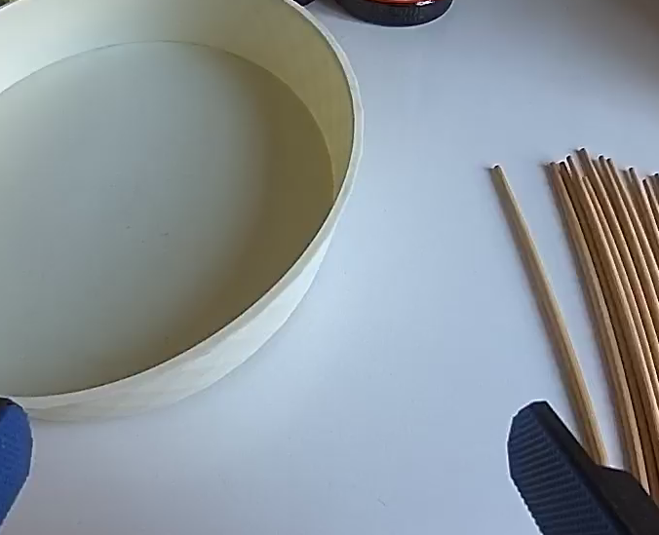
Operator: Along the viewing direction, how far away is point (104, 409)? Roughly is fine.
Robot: about 9 in
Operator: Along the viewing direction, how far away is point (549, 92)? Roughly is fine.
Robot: about 16 in
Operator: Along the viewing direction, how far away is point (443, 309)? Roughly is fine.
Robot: about 12 in
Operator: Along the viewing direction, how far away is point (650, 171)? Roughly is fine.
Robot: about 14 in
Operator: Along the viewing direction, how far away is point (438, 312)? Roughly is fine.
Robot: about 12 in
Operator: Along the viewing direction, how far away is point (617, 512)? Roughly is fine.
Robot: about 3 in
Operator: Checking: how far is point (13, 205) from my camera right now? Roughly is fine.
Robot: about 12 in
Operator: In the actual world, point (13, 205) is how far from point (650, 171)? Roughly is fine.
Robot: about 16 in
